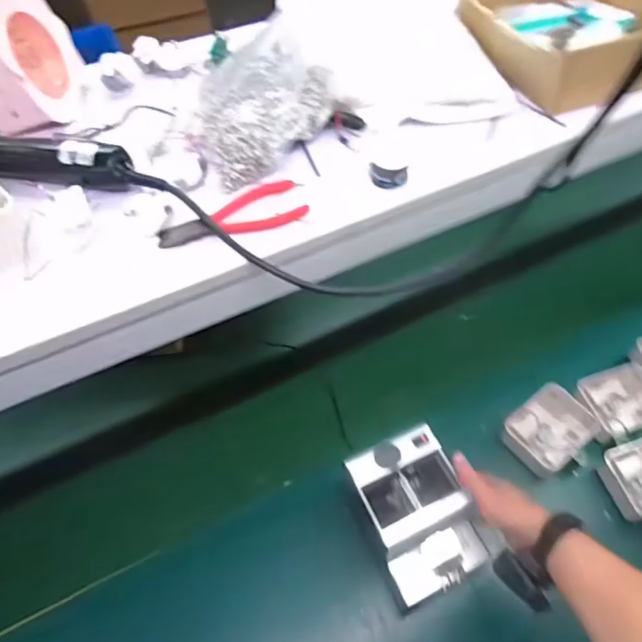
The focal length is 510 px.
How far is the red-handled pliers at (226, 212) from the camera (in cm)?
45.2
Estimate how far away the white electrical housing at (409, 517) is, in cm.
65.4
